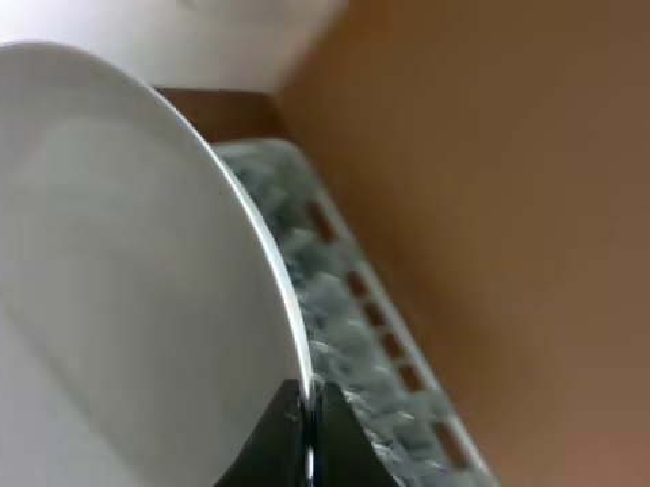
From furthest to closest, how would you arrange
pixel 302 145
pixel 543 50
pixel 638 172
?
pixel 302 145 → pixel 543 50 → pixel 638 172

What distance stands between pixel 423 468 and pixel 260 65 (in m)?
0.561

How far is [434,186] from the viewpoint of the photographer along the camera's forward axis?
55.2 centimetres

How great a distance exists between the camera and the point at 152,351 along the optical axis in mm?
125

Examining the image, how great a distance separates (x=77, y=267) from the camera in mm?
133

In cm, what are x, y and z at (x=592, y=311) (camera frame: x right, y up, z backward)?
(26.6, -6.8, -44.9)

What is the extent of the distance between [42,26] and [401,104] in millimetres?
406

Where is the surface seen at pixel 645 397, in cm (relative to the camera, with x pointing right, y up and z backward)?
(30.4, -14.6, -43.1)

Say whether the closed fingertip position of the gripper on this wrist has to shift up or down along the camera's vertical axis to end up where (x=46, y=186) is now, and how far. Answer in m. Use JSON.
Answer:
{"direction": "up", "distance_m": 0.053}

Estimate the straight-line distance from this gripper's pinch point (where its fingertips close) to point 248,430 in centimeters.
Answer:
3.1

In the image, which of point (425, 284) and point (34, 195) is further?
point (425, 284)

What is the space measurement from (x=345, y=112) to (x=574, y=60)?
0.279 meters

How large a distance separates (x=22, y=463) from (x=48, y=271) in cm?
7.2

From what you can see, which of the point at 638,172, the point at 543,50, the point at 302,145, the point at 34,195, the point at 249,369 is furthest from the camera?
the point at 302,145

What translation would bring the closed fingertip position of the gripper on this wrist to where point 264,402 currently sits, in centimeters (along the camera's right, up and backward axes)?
(-1.0, -0.6, -1.6)

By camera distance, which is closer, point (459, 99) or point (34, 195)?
point (34, 195)

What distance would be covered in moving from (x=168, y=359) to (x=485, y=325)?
0.461m

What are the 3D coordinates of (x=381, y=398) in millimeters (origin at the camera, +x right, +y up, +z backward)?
(61, -169, -482)

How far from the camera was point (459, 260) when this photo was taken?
53.4 centimetres

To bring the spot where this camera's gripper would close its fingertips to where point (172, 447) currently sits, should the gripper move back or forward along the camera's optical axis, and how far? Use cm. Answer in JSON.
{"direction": "forward", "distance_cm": 3.5}

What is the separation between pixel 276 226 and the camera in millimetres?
518

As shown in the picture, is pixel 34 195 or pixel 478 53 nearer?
pixel 34 195

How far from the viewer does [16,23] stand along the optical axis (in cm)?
38.8

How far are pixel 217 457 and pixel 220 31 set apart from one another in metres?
0.532

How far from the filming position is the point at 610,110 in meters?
0.440

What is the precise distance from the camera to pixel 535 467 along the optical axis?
19.94 inches

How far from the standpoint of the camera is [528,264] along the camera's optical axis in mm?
485
